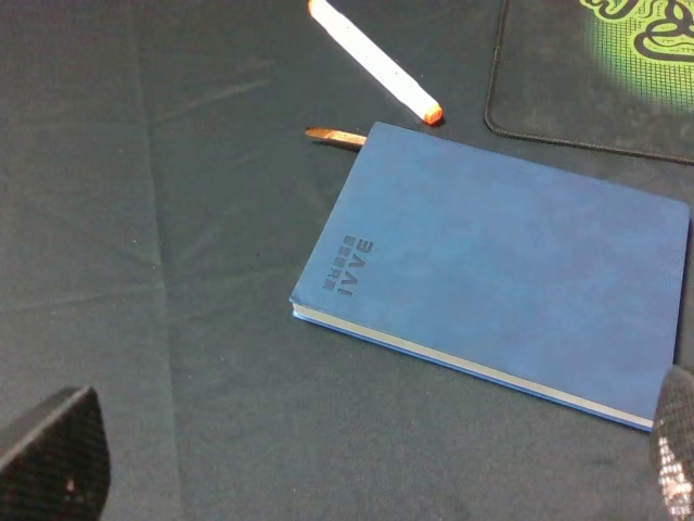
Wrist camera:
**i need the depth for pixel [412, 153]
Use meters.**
0.432 meters

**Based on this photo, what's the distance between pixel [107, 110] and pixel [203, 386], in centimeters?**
22.9 centimeters

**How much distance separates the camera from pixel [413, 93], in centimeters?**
46.9 centimeters

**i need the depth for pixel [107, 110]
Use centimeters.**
47.6 centimeters

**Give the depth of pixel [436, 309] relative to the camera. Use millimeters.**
369 millimeters

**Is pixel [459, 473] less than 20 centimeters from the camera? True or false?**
false

